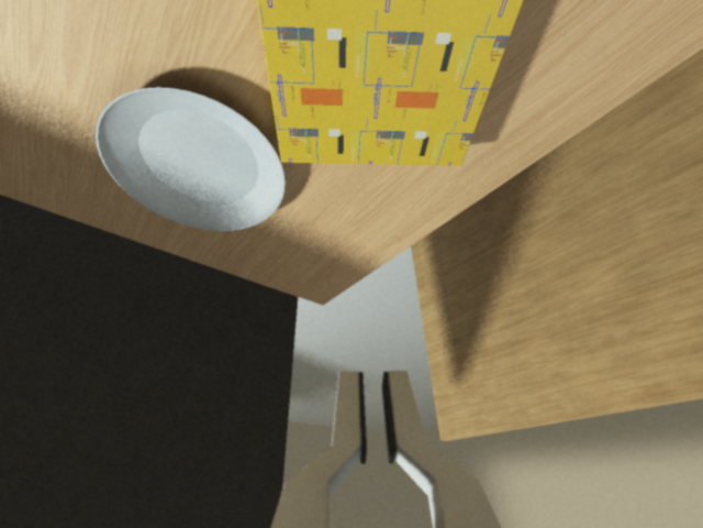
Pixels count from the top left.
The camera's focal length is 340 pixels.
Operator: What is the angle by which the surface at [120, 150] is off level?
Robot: 30 degrees
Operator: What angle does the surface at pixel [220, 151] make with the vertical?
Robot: 90 degrees
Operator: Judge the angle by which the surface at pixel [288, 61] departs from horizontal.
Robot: 0 degrees
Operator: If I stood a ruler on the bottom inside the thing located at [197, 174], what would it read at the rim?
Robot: 1.8 cm
